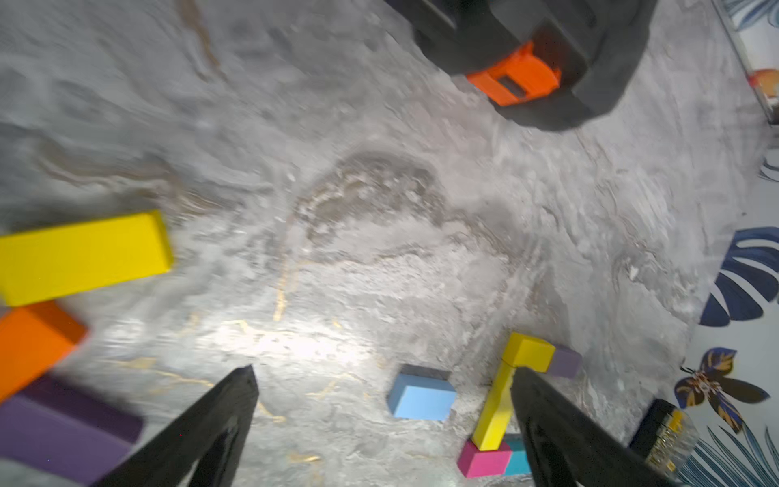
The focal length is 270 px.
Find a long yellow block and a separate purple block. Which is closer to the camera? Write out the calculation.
Long yellow block: at (499, 408), depth ≈ 28.2 cm
Separate purple block: at (63, 433), depth ≈ 13.6 cm
Depths: 13.6 < 28.2
Answer: separate purple block
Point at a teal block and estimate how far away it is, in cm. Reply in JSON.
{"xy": [517, 467], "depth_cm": 31.8}
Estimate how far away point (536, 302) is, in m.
0.297
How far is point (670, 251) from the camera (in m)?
0.405
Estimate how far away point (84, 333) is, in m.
0.140
